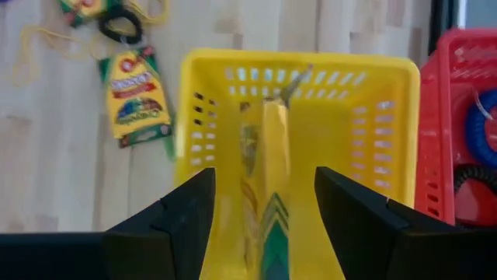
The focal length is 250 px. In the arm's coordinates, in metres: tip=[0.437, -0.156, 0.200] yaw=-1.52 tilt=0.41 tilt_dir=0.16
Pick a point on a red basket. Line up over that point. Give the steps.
Red basket: at (460, 70)
Where the gripper would land: (272, 182)
Gap right in the picture ≈ 0.114 m
Gap up in the picture ≈ 0.061 m
Picture right, in the arm's axes = (cos(yaw), sin(yaw)) = (cos(-1.52), sin(-1.52)) = (0.051, -0.999)
Picture up, in the arm's axes = (-sin(yaw), cos(yaw)) = (0.999, 0.051)
Move = gap right * picture right + gap up * picture up = 0.114 * (0.051, -0.999) + 0.061 * (0.999, 0.051) = (0.067, -0.111) m
Goal = tip + move = (0.437, -0.156) + (0.067, -0.111) = (0.504, -0.267) m
Length of the move = sqrt(0.067^2 + (-0.111)^2) = 0.130 m
Lined up to begin with (within 0.02 m)? 0.130 >= 0.02, so no
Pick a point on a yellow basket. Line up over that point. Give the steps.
Yellow basket: at (235, 72)
Where the gripper would land: (272, 182)
Gap right in the picture ≈ -0.018 m
Gap up in the picture ≈ 0.055 m
Picture right, in the arm's axes = (cos(yaw), sin(yaw)) = (cos(-1.52), sin(-1.52)) = (0.051, -0.999)
Picture up, in the arm's axes = (-sin(yaw), cos(yaw)) = (0.999, 0.051)
Move = gap right * picture right + gap up * picture up = -0.018 * (0.051, -0.999) + 0.055 * (0.999, 0.051) = (0.054, 0.021) m
Goal = tip + move = (0.437, -0.156) + (0.054, 0.021) = (0.491, -0.135) m
Length of the move = sqrt(0.054^2 + 0.021^2) = 0.058 m
Lined up to begin with (within 0.02 m)? 0.058 >= 0.02, so no
